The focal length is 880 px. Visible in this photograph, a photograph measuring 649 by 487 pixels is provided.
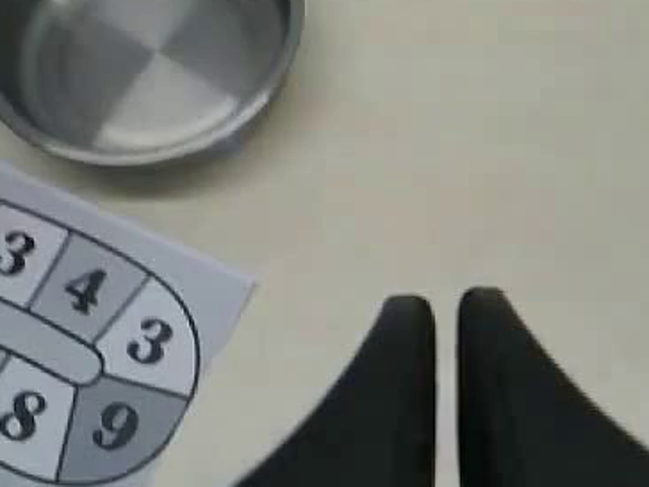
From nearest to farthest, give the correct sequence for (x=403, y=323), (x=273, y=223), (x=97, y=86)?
1. (x=403, y=323)
2. (x=273, y=223)
3. (x=97, y=86)

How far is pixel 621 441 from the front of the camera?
78 mm

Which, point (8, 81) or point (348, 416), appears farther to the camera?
point (8, 81)

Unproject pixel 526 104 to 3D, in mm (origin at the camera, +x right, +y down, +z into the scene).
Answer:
(118, -81, 502)

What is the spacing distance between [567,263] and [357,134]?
0.455 ft

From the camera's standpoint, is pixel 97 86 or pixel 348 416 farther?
pixel 97 86

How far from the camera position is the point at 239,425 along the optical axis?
0.46 meters

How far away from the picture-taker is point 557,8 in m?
0.52

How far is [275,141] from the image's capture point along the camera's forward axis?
505 mm

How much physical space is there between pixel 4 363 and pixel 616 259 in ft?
1.06

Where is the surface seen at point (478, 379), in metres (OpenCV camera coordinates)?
(0.016, 0.014, 0.093)

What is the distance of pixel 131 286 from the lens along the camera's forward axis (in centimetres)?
48.4

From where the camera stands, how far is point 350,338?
46.7 centimetres

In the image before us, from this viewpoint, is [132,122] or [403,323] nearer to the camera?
[403,323]

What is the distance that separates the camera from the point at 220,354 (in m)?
0.47

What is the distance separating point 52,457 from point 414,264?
20.2cm

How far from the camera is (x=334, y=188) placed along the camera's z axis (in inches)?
19.44

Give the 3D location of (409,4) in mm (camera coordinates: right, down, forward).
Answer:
(52, -147, 528)

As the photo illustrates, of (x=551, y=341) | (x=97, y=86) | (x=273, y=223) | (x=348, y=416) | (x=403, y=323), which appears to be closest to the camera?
(x=348, y=416)

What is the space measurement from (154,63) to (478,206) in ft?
0.69

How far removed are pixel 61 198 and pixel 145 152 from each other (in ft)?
0.23

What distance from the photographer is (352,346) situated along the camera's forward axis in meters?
0.47

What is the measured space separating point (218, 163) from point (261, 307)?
0.09 meters
